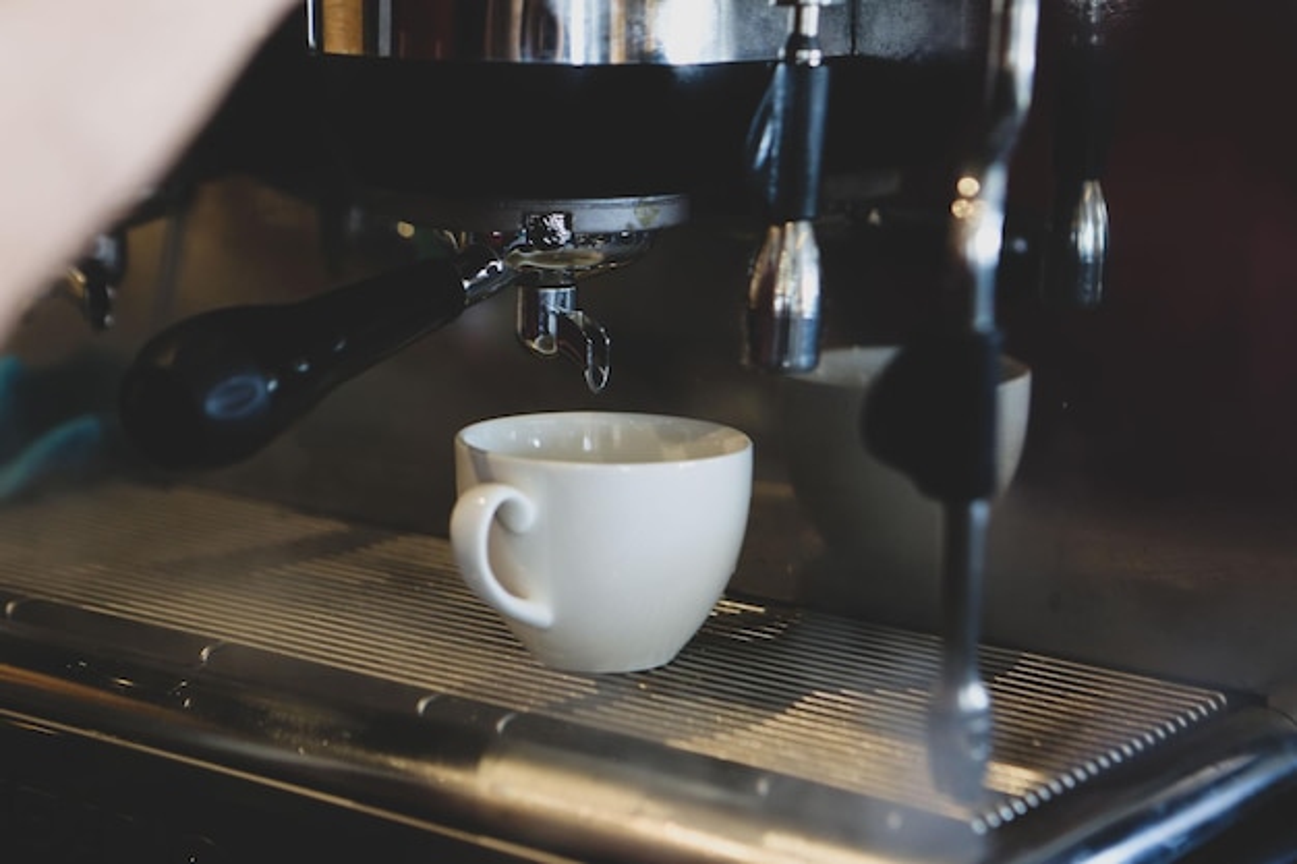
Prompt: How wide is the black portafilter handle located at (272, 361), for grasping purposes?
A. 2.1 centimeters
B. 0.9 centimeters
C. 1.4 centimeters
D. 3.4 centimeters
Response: D

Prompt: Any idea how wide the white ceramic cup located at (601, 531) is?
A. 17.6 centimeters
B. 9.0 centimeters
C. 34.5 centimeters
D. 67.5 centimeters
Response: B

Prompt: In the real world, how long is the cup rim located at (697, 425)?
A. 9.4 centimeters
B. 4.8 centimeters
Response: A

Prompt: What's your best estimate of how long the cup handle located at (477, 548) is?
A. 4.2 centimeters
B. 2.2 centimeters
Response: A

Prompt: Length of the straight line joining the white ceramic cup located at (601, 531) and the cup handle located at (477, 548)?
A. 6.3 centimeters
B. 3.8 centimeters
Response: B

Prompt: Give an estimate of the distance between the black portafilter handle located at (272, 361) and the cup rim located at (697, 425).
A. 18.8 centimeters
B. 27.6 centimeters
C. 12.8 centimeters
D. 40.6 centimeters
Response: A

